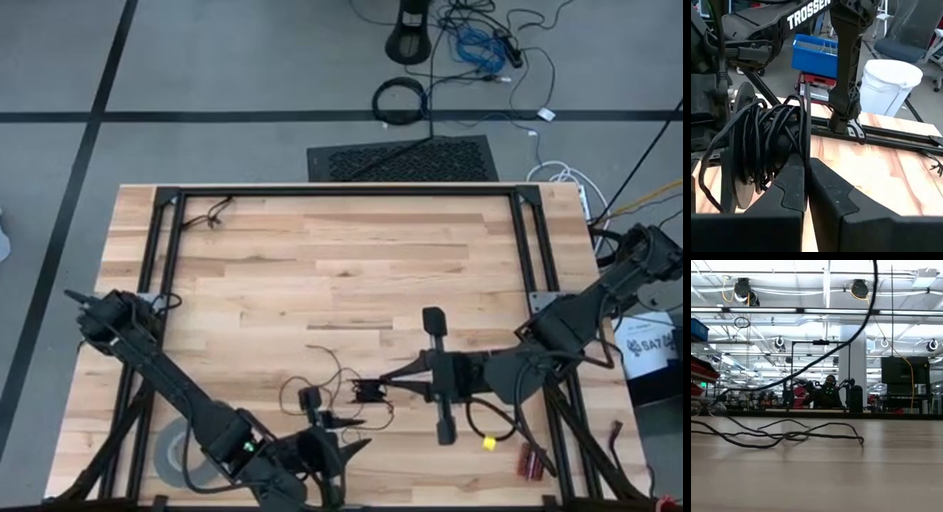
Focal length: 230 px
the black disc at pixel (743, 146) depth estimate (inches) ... 4.5
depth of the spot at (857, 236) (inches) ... 2.1
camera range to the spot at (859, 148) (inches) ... 27.6
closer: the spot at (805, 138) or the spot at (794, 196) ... spot at (794, 196)
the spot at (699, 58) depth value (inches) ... 8.4
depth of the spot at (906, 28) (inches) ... 111.5
